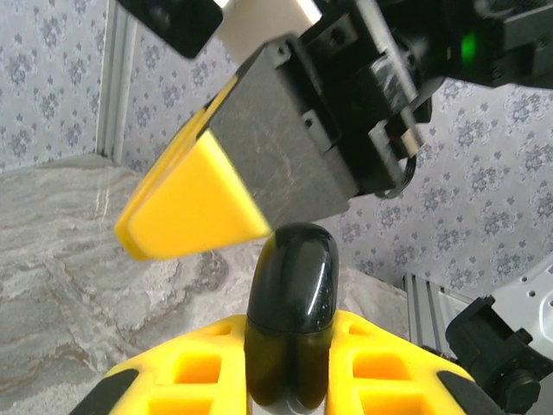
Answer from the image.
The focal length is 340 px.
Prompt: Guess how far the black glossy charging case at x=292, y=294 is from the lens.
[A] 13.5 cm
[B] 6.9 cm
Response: [B]

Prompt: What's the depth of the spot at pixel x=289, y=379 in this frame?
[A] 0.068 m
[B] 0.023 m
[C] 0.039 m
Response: [A]

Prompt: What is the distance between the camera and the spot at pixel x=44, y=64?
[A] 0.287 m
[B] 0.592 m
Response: [B]

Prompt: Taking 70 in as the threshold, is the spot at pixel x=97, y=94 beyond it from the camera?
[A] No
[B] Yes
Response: [A]

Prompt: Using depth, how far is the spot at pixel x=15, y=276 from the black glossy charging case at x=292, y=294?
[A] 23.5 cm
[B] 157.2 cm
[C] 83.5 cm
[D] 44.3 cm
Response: [D]

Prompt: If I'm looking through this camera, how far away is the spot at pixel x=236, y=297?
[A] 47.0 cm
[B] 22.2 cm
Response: [A]

